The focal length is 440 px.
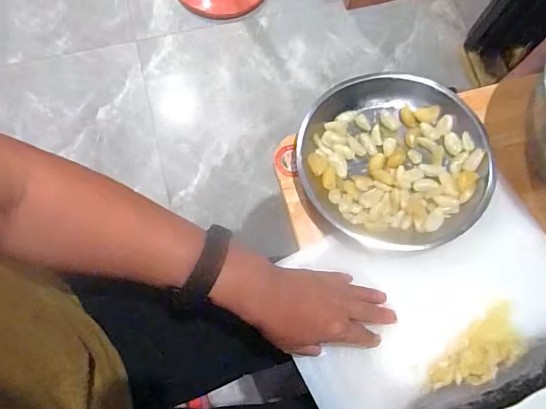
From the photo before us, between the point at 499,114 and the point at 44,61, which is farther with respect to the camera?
the point at 44,61

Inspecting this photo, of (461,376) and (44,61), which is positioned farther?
(44,61)

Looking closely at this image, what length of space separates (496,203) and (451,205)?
0.065 meters

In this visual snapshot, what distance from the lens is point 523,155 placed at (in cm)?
56.0

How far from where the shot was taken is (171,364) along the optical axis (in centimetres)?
52.1

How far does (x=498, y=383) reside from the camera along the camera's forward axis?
1.386 ft

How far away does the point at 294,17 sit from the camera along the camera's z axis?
1.269 meters

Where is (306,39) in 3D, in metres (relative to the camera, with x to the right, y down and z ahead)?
(0.094, -0.460, 1.238)

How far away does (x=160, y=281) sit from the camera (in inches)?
13.58

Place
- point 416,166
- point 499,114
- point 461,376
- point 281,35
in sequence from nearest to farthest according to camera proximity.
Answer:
point 461,376 → point 416,166 → point 499,114 → point 281,35

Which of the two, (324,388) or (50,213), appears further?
(324,388)

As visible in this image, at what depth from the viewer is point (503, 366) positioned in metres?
0.437

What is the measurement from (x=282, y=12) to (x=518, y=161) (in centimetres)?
91.7

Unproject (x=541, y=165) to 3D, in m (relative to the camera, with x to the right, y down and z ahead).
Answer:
(0.325, -0.047, 0.536)

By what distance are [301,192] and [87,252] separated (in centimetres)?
27.2

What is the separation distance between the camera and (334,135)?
543 millimetres

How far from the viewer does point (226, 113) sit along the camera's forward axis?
117.1 cm

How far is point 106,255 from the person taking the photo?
1.062 ft

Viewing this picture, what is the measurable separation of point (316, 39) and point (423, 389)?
1.018 m

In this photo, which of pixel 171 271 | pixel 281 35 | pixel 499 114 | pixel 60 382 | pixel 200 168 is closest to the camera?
pixel 60 382

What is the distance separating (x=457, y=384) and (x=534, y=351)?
0.265 feet

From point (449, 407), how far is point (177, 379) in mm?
296

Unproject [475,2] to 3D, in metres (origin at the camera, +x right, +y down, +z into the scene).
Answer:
(0.557, -0.555, 1.217)
